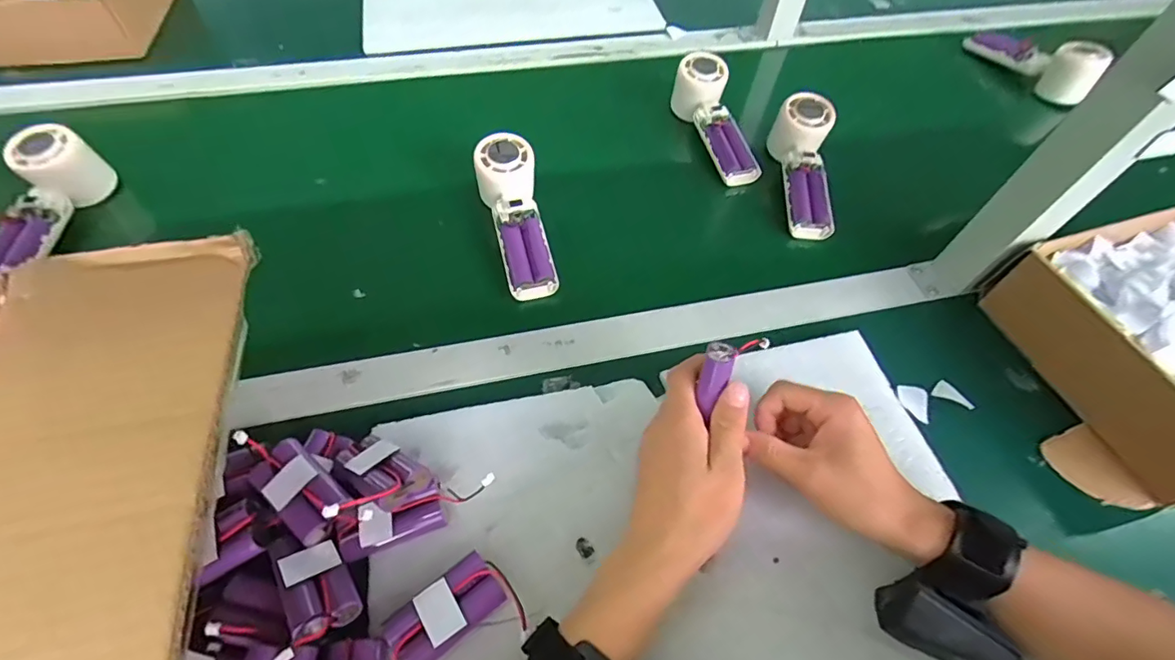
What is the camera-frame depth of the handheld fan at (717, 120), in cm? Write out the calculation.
Edge pixels: (688, 53), (732, 187)
Real size parallel to the image plane ~ 15.9 cm
Size in pixels = sqrt((732 - 688)**2 + (187 - 53)**2) = 141 px
Focal length ~ 510 px
Depth = focal length * real size / size in pixels = 510 * 15.9 / 141 = 57.5 cm
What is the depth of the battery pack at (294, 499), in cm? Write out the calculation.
Edge pixels: (259, 462), (326, 537)
Real size parallel to the image plane ~ 6.5 cm
Size in pixels = sqrt((326 - 259)**2 + (537 - 462)**2) = 101 px
Depth = focal length * real size / size in pixels = 510 * 6.5 / 101 = 32.8 cm
